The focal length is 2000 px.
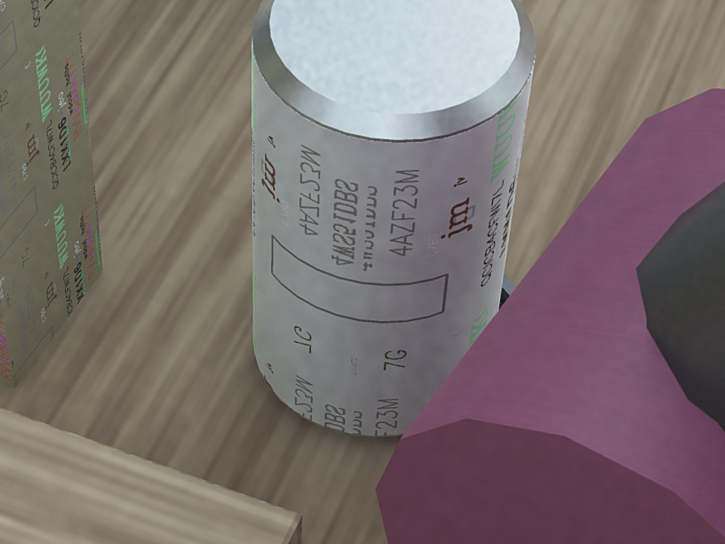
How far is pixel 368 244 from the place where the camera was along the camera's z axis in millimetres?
472

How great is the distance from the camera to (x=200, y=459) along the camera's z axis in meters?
0.53

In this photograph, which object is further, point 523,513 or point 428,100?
point 428,100

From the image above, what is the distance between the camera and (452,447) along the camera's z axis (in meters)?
0.38

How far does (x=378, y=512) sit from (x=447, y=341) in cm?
5.0

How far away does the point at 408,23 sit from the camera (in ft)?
1.52

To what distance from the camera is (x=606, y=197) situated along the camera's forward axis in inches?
16.44

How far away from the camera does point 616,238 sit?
0.40m

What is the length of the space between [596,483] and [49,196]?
20.8 cm

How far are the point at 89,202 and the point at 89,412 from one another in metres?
0.06

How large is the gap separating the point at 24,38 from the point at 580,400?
7.08 inches

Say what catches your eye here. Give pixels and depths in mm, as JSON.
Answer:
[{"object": "can", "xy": [381, 196], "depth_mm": 459}]

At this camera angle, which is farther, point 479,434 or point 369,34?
point 369,34

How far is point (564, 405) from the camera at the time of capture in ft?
1.19

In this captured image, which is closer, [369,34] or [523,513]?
[523,513]

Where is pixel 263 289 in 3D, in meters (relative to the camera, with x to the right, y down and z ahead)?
(-0.026, 0.005, 0.514)

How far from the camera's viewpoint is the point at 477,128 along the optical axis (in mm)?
450

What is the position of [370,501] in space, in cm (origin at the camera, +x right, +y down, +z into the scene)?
(0.2, 6.0, 52.4)
